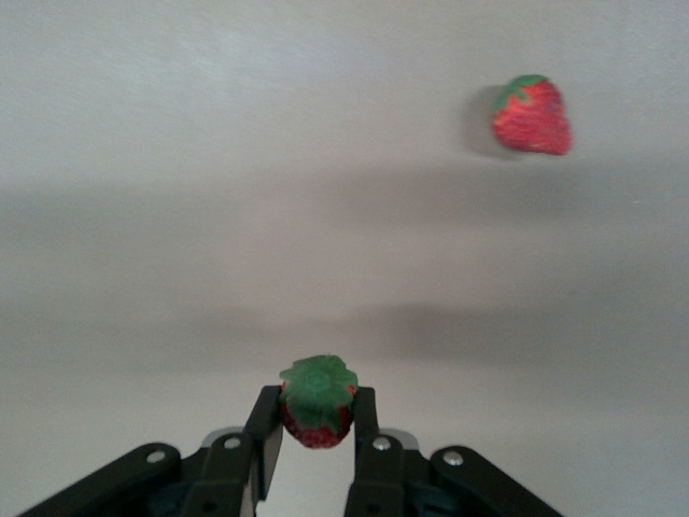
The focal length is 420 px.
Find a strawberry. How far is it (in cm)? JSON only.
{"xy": [530, 121], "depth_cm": 18.0}
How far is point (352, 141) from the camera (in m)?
0.212
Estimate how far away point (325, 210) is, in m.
0.225
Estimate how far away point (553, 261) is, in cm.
22.7
